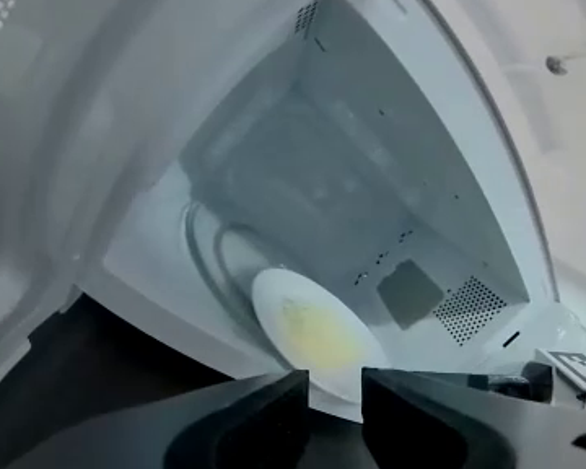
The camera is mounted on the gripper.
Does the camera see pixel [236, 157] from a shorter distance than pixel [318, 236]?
Yes
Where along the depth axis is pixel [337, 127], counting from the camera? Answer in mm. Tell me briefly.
Looks like 331 millimeters.
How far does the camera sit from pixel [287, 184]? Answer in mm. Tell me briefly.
That's 358 millimeters.
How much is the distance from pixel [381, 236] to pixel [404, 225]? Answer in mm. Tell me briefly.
About 45 millimeters apart.
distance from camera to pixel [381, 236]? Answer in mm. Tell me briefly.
The camera is 401 millimeters from pixel [381, 236].
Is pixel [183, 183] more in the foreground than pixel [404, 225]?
Yes
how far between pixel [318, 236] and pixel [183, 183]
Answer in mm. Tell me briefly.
Best guess: 219 millimeters.
